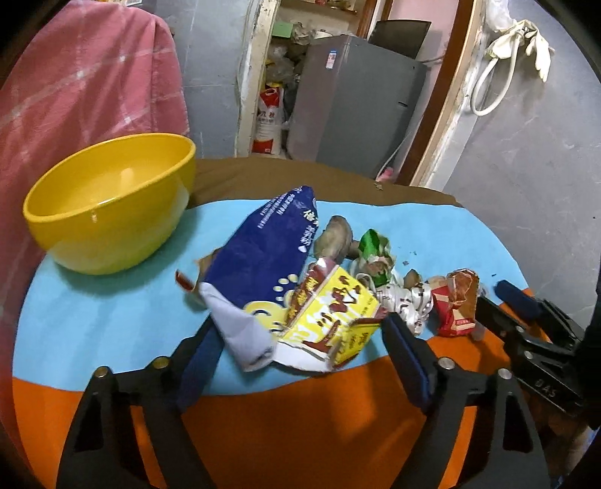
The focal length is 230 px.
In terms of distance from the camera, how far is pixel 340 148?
41.14 inches

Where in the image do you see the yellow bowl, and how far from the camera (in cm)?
(109,203), 7.4 cm

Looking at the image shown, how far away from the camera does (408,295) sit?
0.439 ft

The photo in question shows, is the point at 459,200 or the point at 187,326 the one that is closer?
the point at 187,326

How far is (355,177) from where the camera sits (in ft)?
0.852

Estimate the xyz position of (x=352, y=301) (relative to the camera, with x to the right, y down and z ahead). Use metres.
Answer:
(0.027, 0.025, 0.117)

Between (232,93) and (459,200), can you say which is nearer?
(232,93)

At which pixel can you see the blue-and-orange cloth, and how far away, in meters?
(112, 319), 0.098 meters

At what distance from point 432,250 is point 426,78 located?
46.13 inches

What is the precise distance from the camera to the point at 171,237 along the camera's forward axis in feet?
0.501

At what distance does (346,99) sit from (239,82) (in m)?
0.590

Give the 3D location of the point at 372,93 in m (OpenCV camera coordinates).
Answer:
(0.331, -0.746, 0.846)

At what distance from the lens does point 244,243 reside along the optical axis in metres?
0.117

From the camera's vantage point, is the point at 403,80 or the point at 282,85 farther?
the point at 282,85

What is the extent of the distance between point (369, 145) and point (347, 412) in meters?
1.205

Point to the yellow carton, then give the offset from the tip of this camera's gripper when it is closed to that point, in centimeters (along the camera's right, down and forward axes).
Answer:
[330, 319], offset (1.4, -0.3, -2.2)

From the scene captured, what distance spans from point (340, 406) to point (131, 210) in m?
0.138

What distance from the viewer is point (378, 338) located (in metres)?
0.129

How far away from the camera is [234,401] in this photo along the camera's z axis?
0.087m

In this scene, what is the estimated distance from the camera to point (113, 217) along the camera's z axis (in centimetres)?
8.0
